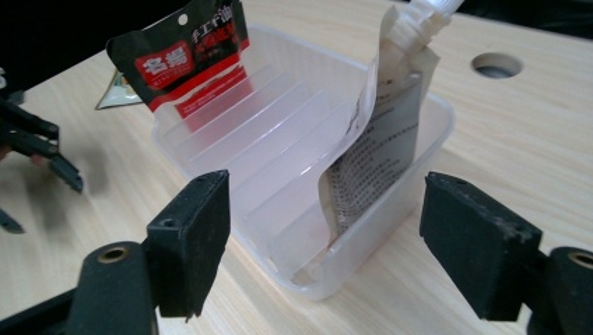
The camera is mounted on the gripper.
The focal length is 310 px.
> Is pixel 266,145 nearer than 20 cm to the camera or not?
No
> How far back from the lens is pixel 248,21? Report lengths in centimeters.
Roughly 51.4 cm.
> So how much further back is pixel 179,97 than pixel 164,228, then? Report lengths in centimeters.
20.0 cm more distance.
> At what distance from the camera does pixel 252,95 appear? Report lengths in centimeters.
Somewhere near 27.5 cm.
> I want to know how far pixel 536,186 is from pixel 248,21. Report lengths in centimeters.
Roughly 46.8 cm.
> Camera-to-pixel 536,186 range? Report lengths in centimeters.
The depth is 24.0 cm.
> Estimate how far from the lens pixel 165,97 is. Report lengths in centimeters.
It's about 25.6 cm away.
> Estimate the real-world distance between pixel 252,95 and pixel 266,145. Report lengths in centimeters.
Close to 5.9 cm.
